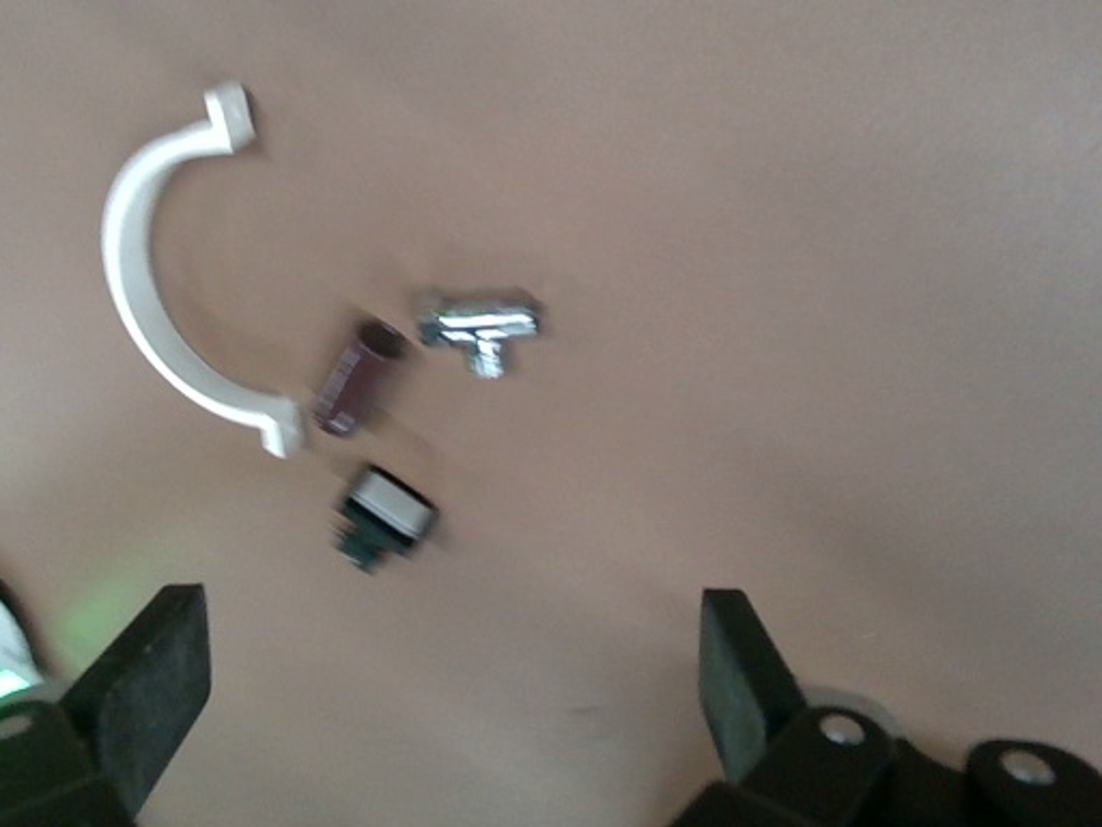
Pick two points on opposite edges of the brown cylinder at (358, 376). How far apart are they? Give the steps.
True size ~ 6.7 cm
Opposite edges: (326, 432), (388, 326)
Size in the image = sqrt((388 - 326)**2 + (432 - 326)**2) = 123 px
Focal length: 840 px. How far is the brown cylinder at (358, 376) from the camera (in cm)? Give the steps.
Distance from the camera = focal length * true size / size in the image = 840 * 6.7 / 123 = 45.8 cm
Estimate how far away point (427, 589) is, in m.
0.503
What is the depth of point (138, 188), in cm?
43.3
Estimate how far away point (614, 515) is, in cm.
45.1
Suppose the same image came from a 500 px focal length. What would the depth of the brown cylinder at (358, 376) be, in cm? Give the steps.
Distance from the camera = focal length * true size / size in the image = 500 * 6.7 / 123 = 27.2 cm
